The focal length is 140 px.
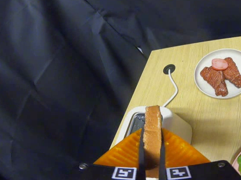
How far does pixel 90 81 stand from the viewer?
88.1 centimetres

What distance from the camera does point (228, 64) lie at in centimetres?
35.8

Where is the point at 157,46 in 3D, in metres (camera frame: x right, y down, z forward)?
(0.236, -0.331, 0.868)

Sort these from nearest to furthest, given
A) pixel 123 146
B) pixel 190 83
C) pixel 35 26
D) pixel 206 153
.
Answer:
pixel 123 146, pixel 206 153, pixel 190 83, pixel 35 26

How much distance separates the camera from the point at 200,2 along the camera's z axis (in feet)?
1.37

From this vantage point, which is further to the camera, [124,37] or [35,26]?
[124,37]

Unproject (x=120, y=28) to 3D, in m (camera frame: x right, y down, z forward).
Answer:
(-0.015, -0.442, 0.829)

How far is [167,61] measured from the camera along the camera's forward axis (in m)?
0.60

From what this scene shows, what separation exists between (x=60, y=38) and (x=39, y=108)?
1.577ft

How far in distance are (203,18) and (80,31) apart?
0.71 meters

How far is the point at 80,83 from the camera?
84.7 cm

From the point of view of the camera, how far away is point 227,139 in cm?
27.6

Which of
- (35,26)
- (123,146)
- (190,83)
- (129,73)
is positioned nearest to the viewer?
(123,146)

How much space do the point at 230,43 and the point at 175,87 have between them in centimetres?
31.1

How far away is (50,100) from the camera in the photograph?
76.6cm

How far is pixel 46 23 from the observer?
679mm

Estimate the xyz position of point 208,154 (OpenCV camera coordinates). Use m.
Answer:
(0.218, 0.214, 0.295)

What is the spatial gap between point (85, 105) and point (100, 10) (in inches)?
26.65

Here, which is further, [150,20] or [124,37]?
[124,37]

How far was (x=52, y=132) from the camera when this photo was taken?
763mm

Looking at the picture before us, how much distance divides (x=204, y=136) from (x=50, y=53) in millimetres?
849

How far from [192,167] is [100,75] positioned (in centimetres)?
88.9

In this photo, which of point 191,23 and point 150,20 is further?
point 150,20
